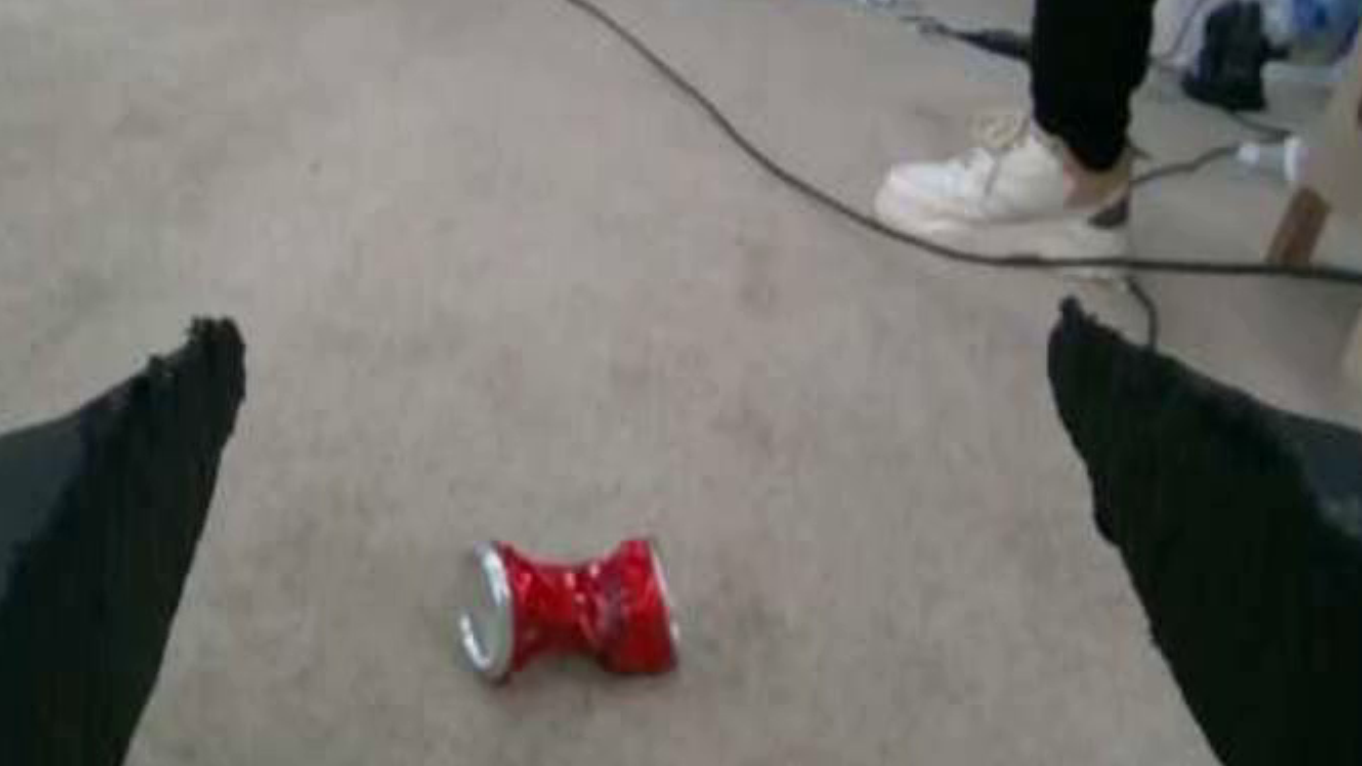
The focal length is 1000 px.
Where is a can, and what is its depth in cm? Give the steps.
Pixel: (603, 609)
Endpoints: (461, 613), (672, 607)
Size in pixels = sqrt((672 - 461)^2 + (613 - 607)^2) = 211 px
True size ≈ 11.3 cm
Depth = focal length * true size / size in pixels = 1000 * 11.3 / 211 = 53.6 cm
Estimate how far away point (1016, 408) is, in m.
0.838
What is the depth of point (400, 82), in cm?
137.4
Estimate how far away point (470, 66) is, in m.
1.473
